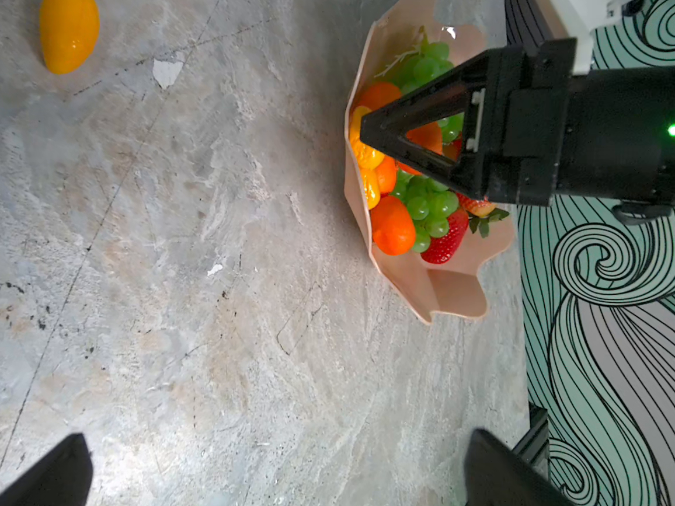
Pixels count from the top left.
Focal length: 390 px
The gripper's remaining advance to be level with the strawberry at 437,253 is 229 millimetres.
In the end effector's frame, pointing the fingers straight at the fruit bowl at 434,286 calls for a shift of 125 millimetres to the right and 98 millimetres down.
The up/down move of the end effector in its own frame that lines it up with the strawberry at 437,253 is 86 millimetres down.
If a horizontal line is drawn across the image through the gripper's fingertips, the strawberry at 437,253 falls above it.
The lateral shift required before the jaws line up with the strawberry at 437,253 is 136 millimetres to the right.
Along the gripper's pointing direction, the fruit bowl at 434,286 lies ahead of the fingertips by 198 millimetres.
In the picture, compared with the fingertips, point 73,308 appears higher.
